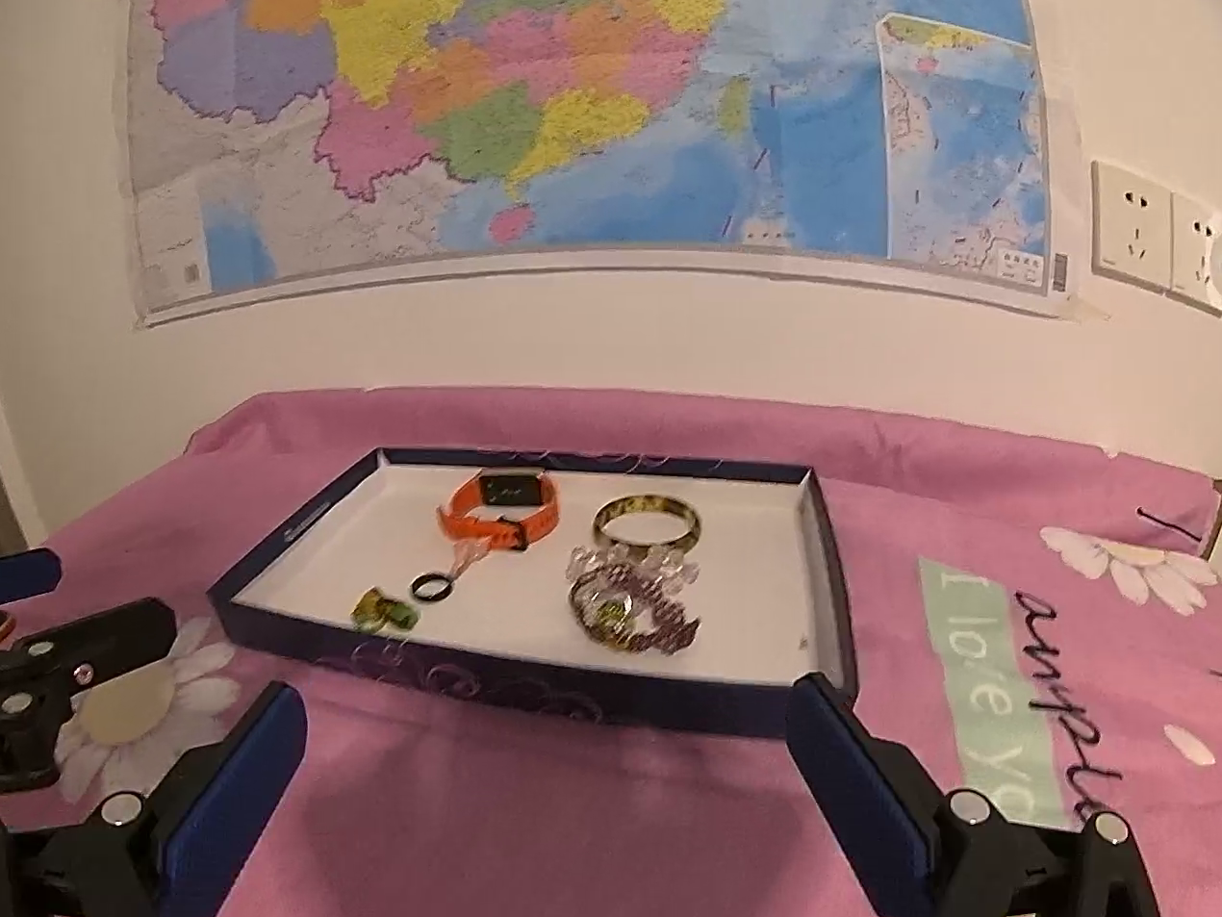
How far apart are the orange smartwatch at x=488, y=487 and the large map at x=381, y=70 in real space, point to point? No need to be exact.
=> 367mm.
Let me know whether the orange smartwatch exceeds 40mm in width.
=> Yes.
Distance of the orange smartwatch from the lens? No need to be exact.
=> 376mm.
